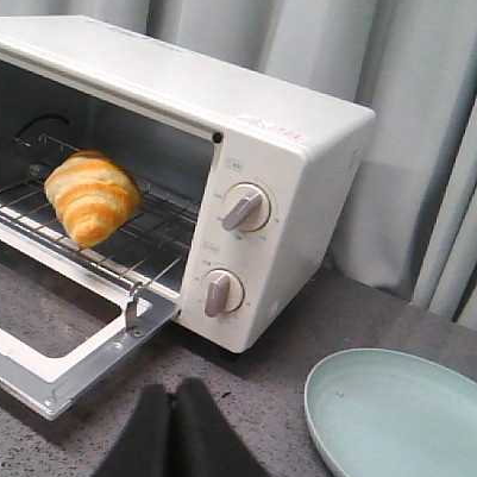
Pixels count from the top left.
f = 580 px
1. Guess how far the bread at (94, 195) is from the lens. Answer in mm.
Maybe 490 millimeters.
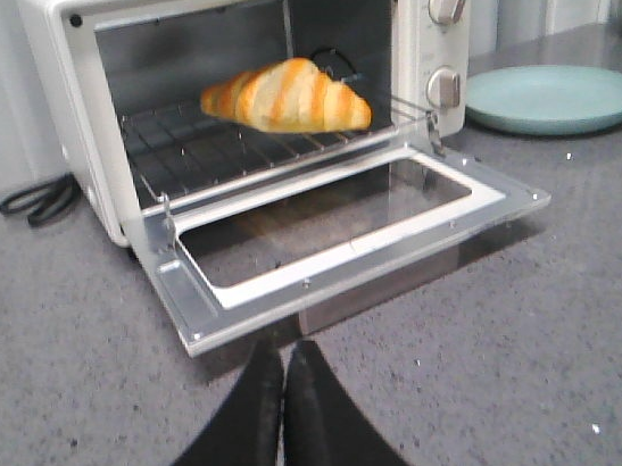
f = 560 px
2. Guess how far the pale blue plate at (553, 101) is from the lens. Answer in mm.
Maybe 676 millimeters.
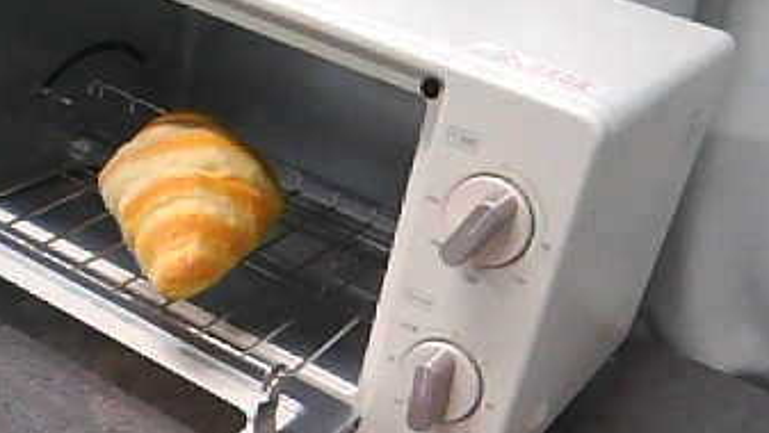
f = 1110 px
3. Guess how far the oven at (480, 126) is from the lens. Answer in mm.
Maybe 414 millimeters.
